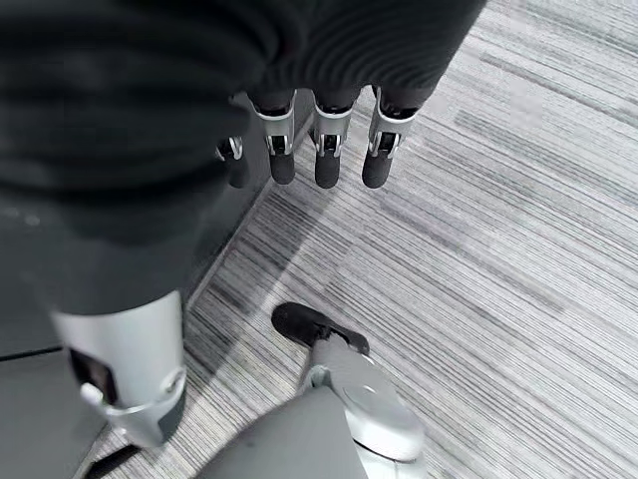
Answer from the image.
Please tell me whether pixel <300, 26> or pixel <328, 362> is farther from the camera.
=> Pixel <328, 362>, I'd say.
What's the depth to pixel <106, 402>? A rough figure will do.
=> It's 84 mm away.
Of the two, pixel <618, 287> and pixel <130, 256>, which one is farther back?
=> Pixel <618, 287>, by depth.
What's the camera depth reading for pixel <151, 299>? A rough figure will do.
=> That's 69 mm.
